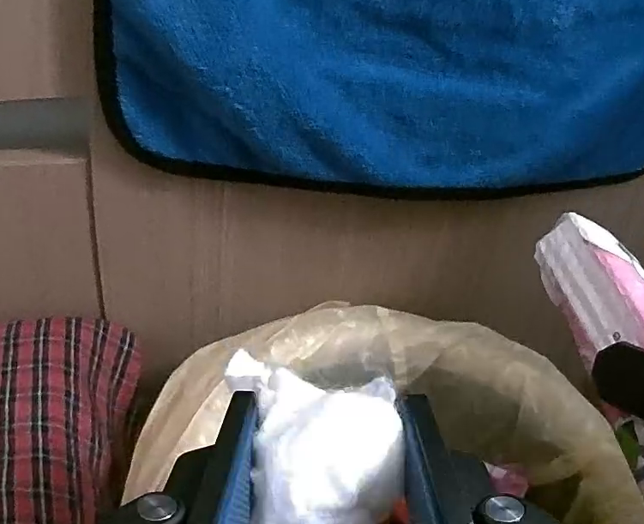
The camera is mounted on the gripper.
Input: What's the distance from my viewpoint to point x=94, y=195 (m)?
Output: Roughly 0.236 metres.
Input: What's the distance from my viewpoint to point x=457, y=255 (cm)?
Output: Roughly 31.9 centimetres.
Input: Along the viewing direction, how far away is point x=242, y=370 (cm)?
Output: Roughly 12.6 centimetres.
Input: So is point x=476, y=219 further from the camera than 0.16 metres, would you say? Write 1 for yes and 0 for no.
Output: 1
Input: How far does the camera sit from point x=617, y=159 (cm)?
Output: Roughly 29.9 centimetres.
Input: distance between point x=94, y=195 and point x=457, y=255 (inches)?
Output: Roughly 8.3 inches.
